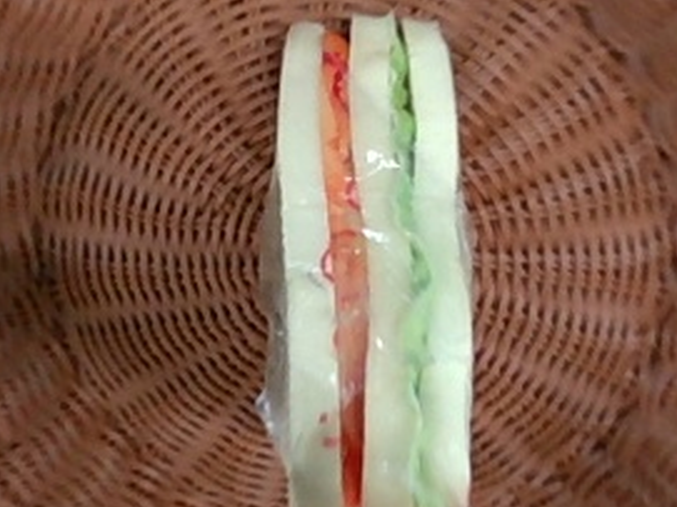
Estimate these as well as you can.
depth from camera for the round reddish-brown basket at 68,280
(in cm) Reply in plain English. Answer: The distance from the camera to the round reddish-brown basket at 68,280 comes out to 35.1 cm.
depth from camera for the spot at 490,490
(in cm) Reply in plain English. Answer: The distance from the camera to the spot at 490,490 comes out to 34.5 cm.
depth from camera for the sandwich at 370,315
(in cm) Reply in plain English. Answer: The distance from the camera to the sandwich at 370,315 comes out to 24.2 cm.
